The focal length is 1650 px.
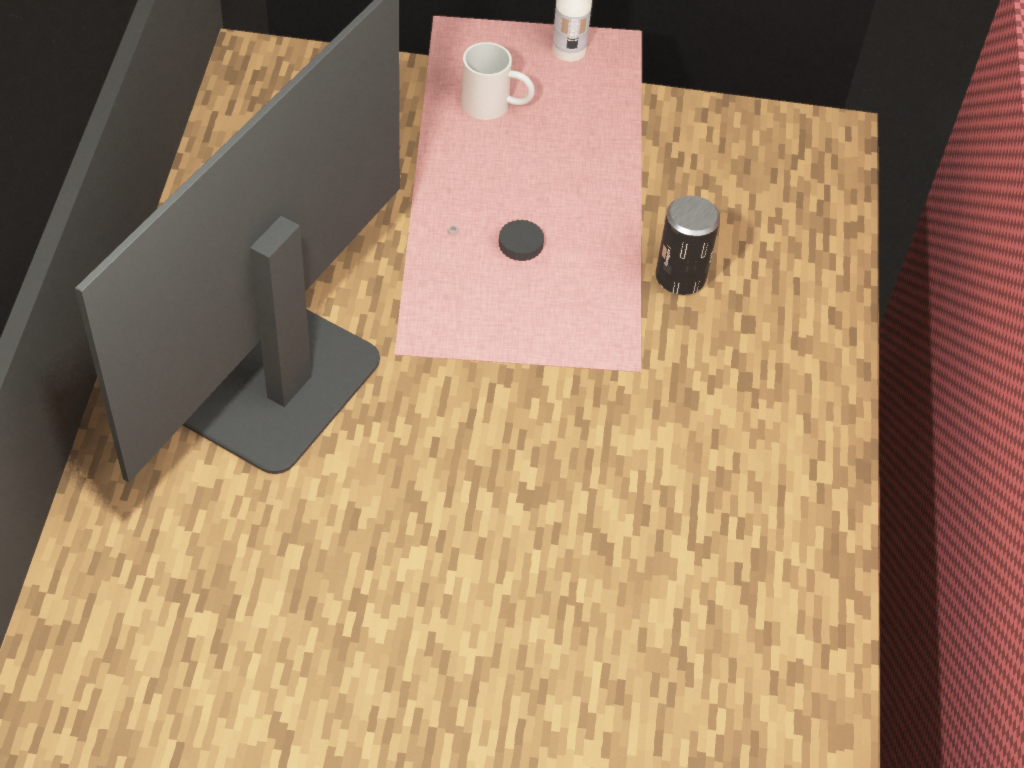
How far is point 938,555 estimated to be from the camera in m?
2.068

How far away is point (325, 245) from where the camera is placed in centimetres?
190.4

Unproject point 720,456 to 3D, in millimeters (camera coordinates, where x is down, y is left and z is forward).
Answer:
(86, -247, 1950)

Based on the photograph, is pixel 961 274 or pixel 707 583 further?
pixel 961 274

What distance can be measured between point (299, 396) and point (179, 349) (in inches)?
10.70

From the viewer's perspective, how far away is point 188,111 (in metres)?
2.229

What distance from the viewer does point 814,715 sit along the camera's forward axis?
5.761 ft

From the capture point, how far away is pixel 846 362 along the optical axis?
2044 millimetres

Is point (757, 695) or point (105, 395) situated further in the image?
point (757, 695)

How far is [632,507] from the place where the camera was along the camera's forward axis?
1901mm

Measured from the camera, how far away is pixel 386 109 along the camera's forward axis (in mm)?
1880

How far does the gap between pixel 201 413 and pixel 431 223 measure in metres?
0.413

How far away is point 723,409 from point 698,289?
0.182 meters

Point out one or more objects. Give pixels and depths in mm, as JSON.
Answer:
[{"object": "monitor", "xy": [253, 268], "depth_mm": 1763}, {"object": "cap", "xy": [521, 240], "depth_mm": 2114}]

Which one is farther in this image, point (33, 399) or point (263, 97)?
point (263, 97)

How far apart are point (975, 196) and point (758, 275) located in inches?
11.89

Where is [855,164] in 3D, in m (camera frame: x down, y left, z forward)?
(-0.300, -0.470, 2.250)

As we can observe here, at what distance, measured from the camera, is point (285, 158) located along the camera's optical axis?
1718mm
